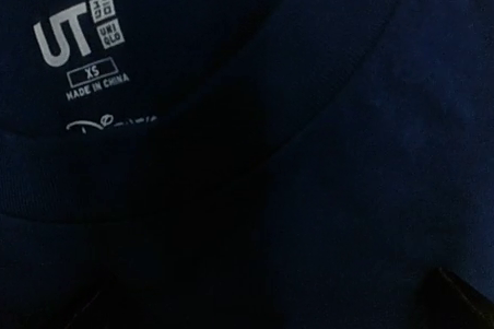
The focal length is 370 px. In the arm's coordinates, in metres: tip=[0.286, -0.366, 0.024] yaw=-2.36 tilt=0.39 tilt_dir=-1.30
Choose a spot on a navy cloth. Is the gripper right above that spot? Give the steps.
Navy cloth: pixel (224, 78)
Going straight down, the gripper lands at: (277, 301)
Error right in the image: about -0.011 m
Error up in the image: about 0.061 m
Image right, in the arm's axes = (cos(yaw), sin(yaw)) = (cos(-2.36), sin(-2.36)) = (-0.710, -0.704)
Image up, in the arm's axes = (-sin(yaw), cos(yaw)) = (0.704, -0.710)
Move = error right * image right + error up * image up = -0.011 * (-0.710, -0.704) + 0.061 * (0.704, -0.710) = (0.051, -0.036) m
Target = tip + move = (0.286, -0.366) + (0.051, -0.036) = (0.337, -0.402) m
Distance to move = sqrt(0.051^2 + (-0.036)^2) = 0.062 m
Lined up (within 0.02 m)? 0.062 >= 0.02, so no
